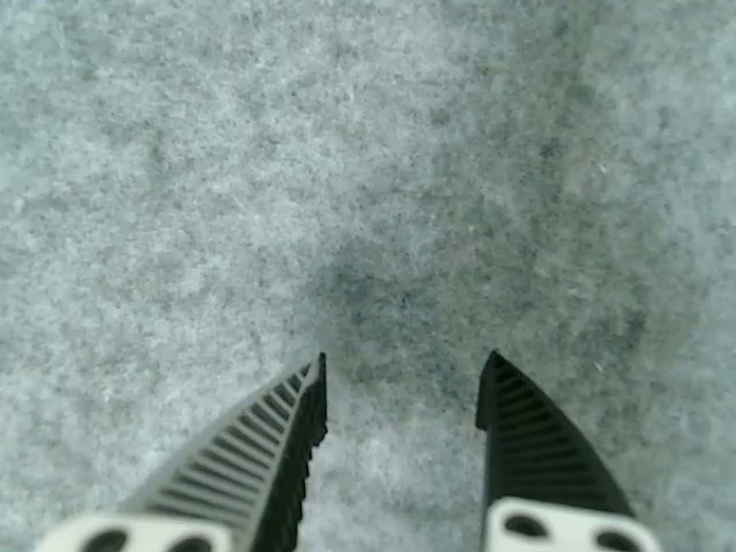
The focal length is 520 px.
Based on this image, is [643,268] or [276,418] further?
[643,268]

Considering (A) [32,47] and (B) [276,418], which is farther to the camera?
(A) [32,47]

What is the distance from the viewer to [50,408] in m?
0.134

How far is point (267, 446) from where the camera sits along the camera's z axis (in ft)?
0.294

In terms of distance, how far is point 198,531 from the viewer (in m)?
0.068

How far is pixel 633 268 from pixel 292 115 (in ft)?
0.318

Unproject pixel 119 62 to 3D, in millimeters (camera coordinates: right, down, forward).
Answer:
(-61, -52, 127)

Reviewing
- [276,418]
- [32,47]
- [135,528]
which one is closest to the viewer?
[135,528]

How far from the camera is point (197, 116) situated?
129 mm

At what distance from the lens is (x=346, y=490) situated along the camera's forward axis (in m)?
0.138

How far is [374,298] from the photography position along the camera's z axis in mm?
135

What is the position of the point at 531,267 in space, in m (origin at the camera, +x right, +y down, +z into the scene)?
(0.043, -0.002, 0.136)

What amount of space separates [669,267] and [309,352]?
0.097 m

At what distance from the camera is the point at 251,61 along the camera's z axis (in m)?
0.129

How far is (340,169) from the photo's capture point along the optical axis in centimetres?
13.2

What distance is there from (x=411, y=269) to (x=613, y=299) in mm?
54

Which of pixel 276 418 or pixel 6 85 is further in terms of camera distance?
pixel 6 85

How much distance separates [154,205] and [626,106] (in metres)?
0.122

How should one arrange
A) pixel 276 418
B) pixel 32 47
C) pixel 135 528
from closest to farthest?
pixel 135 528 < pixel 276 418 < pixel 32 47

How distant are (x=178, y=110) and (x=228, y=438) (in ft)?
0.269

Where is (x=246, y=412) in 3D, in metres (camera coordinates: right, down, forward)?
(-0.023, 0.026, 0.099)

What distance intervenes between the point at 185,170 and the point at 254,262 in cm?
2.8

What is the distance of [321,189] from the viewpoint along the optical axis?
132 mm
